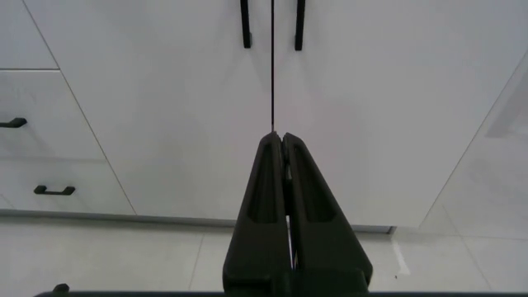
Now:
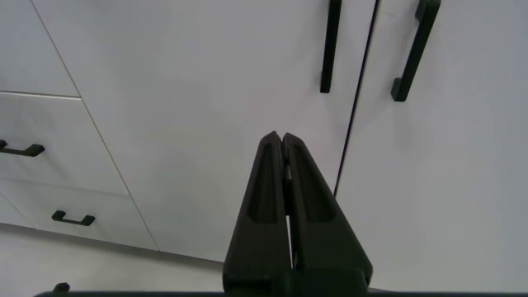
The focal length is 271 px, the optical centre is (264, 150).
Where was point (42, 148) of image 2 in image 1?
[24, 121]
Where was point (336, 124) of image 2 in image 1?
[261, 75]
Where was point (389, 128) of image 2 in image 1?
[299, 74]
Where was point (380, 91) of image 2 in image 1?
[286, 45]
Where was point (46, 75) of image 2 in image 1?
[28, 51]
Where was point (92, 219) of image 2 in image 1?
[73, 189]
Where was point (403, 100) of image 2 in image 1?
[300, 49]
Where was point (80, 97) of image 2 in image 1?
[59, 69]
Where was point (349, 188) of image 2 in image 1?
[281, 129]
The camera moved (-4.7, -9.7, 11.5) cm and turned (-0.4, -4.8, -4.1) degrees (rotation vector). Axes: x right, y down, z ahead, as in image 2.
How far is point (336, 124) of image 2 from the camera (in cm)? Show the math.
In image 1: (261, 75)
Lens distortion: small
Without the rotation = (261, 75) rotated by (0.4, 4.8, 4.1) degrees = (289, 73)
Parallax in y = 73 − 124 = -51 px
Pixels from centre = 73 − 150 = -77 px
Depth = (focal length × move down − pixels from centre × move ahead) / parallax = (271 × (-9.7) − (-77) × 11.5) / (-51) = (-2628.7 − (-885.5)) / (-51) = -1743.2 / (-51) = 34.2 cm
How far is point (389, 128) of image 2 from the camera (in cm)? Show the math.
In image 1: (299, 74)
Lens distortion: small
Without the rotation = (299, 74) rotated by (0.4, 4.8, 4.1) degrees = (328, 74)
Parallax in x = 328 − 389 = -61 px
Pixels from centre = 328 − 264 = 64 px
Depth = (focal length × move right − pixels from centre × move ahead) / parallax = (271 × (-4.7) − 64 × 11.5) / (-61) = (-1273.7 − 736) / (-61) = -2009.7 / (-61) = 32.9 cm
